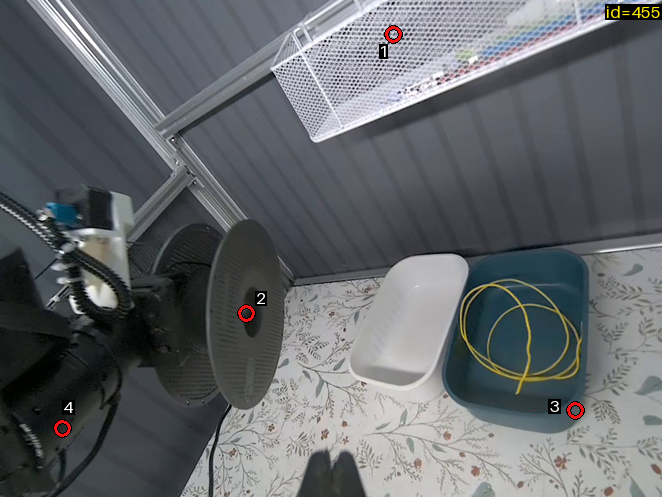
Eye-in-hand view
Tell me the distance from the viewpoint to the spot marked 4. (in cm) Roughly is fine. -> 23 cm
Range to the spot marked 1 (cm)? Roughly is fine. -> 40 cm
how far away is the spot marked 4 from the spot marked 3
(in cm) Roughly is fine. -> 47 cm
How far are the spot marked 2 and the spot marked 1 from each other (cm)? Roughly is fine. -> 32 cm
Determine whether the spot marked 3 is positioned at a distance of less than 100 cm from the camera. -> Yep
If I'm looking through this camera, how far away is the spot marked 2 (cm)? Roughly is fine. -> 42 cm
